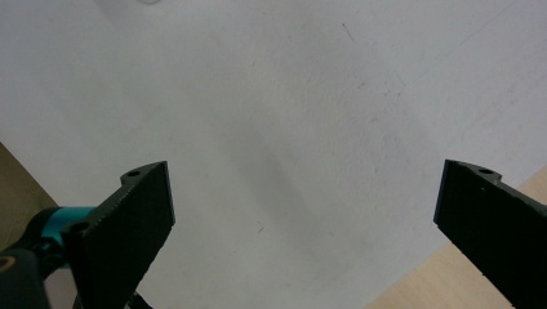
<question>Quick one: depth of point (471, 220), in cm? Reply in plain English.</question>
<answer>From the viewpoint of this photo, point (471, 220) is 8.3 cm away.</answer>
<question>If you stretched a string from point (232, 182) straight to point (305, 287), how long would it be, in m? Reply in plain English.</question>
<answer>The vector from point (232, 182) to point (305, 287) has a length of 0.098 m.</answer>
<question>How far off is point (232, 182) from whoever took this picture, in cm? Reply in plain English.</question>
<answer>In this image, the depth of point (232, 182) is roughly 20.2 cm.</answer>
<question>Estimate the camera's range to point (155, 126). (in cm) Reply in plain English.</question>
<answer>The distance between the lens and point (155, 126) is 19.4 cm.</answer>
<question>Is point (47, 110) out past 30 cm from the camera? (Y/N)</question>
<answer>N</answer>
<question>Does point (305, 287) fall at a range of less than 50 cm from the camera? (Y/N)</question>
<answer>Y</answer>
